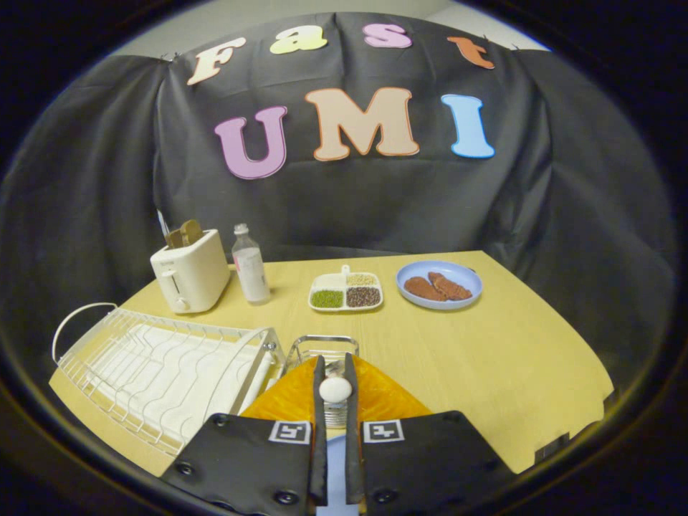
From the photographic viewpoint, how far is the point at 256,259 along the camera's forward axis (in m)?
0.480

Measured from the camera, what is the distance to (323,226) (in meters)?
0.849

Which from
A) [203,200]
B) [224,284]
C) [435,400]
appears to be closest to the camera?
[435,400]

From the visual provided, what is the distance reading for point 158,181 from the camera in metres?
0.767

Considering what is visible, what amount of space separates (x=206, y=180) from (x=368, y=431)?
3.345ft

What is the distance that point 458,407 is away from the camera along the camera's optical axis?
0.218 metres

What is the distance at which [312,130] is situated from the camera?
707 mm

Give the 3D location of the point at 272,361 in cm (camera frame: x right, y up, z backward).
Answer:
(-10.6, -17.8, -30.9)

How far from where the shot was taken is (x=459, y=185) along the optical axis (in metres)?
0.720

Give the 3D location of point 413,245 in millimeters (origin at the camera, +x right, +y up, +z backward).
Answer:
(251, 54, -827)

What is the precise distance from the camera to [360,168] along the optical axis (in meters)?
0.752

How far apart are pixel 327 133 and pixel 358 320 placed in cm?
69.8

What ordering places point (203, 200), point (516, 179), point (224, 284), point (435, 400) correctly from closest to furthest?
point (435, 400) → point (224, 284) → point (516, 179) → point (203, 200)

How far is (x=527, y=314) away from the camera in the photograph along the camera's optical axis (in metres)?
0.367

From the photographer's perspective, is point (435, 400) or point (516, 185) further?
point (516, 185)

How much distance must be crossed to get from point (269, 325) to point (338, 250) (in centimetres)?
50.2

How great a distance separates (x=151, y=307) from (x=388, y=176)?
2.935 ft

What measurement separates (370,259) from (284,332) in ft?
1.220

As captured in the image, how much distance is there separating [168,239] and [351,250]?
0.619 metres

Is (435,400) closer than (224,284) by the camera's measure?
Yes

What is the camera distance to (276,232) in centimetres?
87.4

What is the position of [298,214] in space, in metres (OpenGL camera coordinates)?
(-0.166, 0.184, -0.840)
